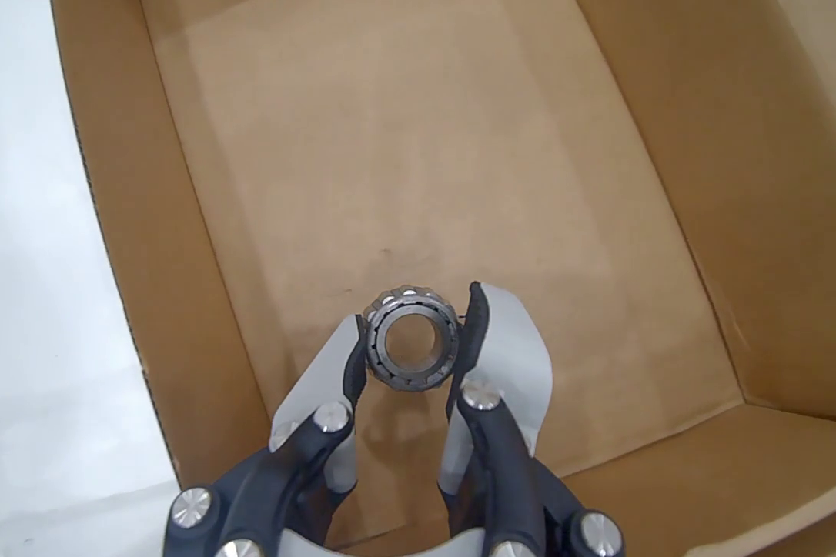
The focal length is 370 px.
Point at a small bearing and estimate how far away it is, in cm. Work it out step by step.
Location: (407, 301)
Edge pixels: (411, 286), (411, 391)
Apparent span = 391 − 286 = 105 px
True span ≈ 3.5 cm
Distance from the camera = focal length × true span / apparent span = 370 × 3.5 / 105 = 12.3 cm
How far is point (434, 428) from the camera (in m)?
0.157
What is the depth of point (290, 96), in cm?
16.9
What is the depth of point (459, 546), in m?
0.060
